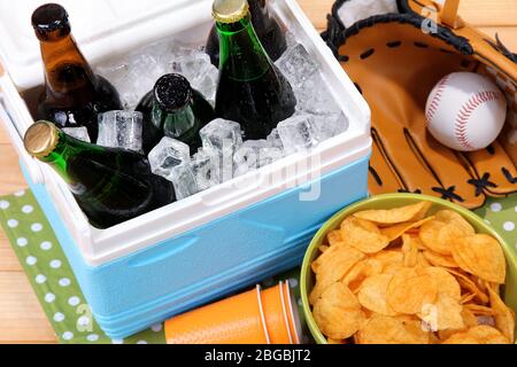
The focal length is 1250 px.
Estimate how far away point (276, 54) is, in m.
1.143
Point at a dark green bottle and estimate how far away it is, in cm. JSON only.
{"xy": [100, 176], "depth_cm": 103.5}
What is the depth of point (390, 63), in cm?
126.7
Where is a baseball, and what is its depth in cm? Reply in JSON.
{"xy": [465, 111], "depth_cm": 118.3}
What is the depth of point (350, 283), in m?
1.099
